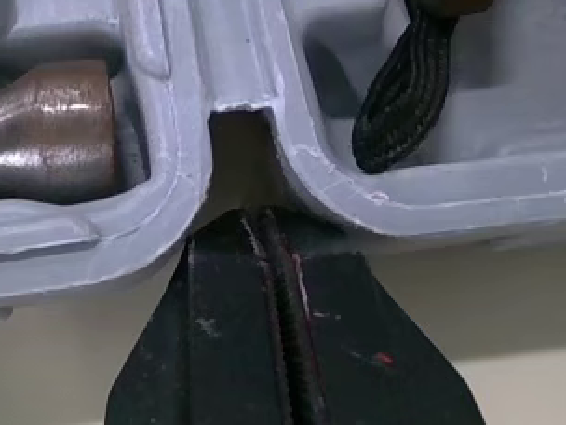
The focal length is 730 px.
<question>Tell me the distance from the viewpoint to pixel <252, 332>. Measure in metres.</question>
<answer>0.070 m</answer>
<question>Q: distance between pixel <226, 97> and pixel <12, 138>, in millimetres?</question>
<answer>26 mm</answer>
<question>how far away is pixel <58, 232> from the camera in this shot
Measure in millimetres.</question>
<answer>76 mm</answer>
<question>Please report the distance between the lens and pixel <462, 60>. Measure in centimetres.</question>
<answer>10.6 cm</answer>
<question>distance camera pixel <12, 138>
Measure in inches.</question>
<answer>3.3 in</answer>
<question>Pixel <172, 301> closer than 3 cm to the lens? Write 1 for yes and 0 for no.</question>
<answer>0</answer>
